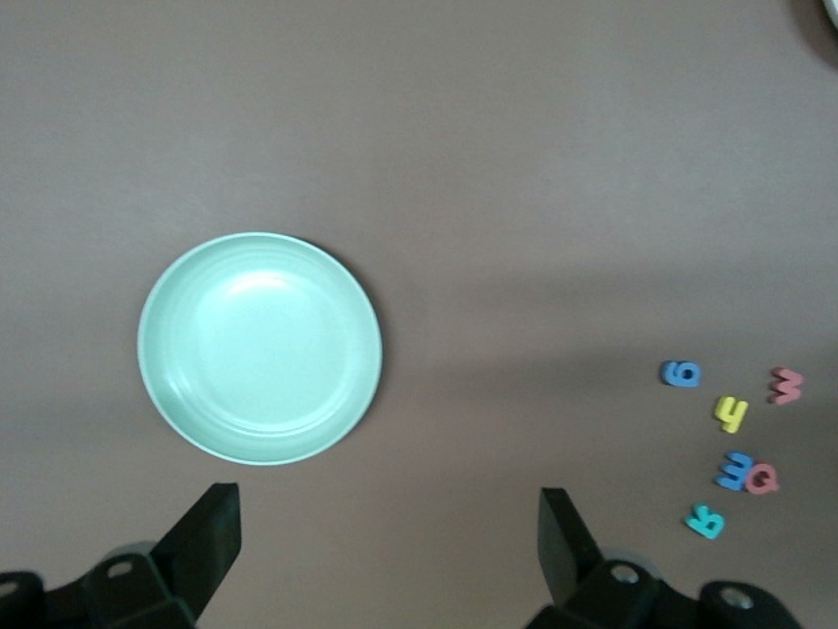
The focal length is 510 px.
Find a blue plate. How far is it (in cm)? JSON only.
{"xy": [259, 334], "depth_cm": 44.4}
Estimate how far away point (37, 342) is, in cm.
43.4
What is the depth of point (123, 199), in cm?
42.1
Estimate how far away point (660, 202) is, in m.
0.457
